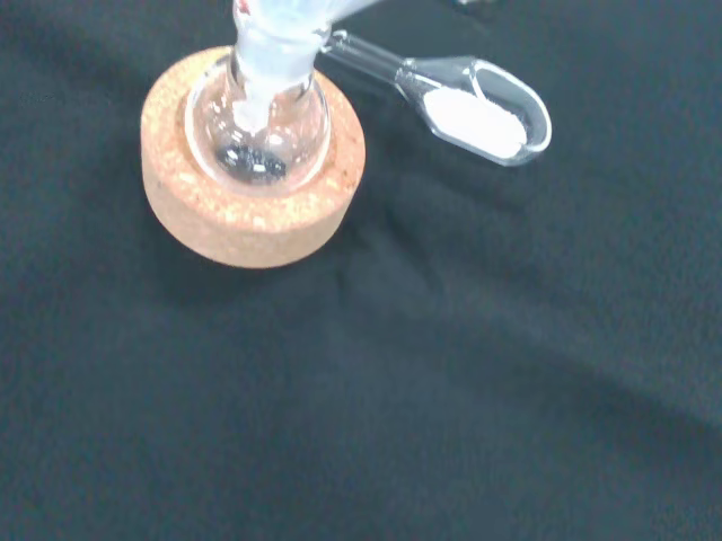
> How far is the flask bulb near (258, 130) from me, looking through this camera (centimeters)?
~23.0 cm
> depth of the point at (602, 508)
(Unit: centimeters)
~25.3 cm
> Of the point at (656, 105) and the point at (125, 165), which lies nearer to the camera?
the point at (125, 165)
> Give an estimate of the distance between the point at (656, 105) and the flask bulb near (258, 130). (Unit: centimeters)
~22.9 cm
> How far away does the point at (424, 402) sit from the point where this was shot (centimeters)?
~25.2 cm
